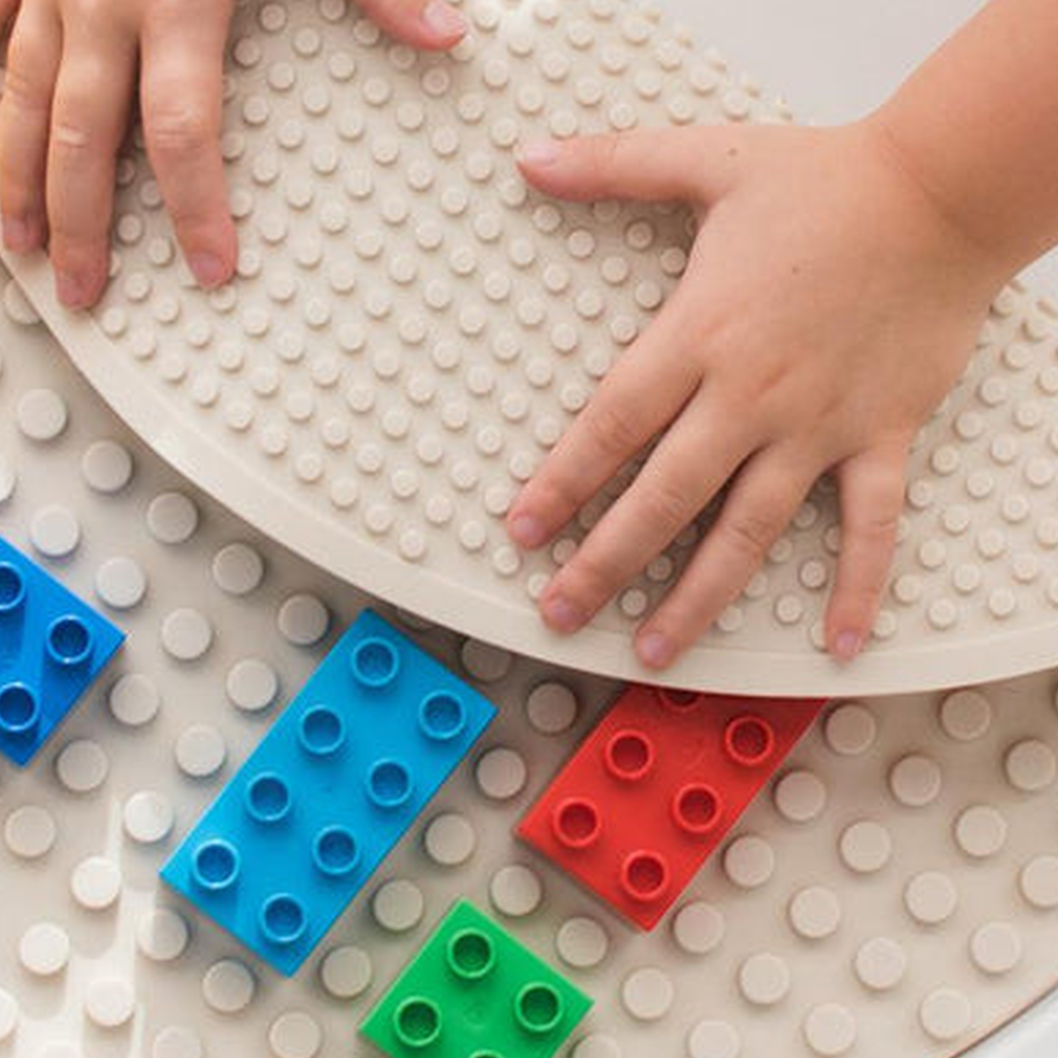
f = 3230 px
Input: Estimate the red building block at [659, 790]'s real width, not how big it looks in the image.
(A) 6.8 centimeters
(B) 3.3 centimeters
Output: (B)
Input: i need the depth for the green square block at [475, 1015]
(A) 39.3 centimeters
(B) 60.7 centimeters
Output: (B)
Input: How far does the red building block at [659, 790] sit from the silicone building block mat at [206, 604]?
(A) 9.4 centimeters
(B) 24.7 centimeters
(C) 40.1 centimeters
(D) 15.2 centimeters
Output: (A)
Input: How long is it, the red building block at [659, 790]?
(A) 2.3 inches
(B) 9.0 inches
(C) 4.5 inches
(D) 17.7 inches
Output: (A)
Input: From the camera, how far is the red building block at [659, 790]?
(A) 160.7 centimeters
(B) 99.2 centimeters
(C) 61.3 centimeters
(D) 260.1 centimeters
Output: (C)
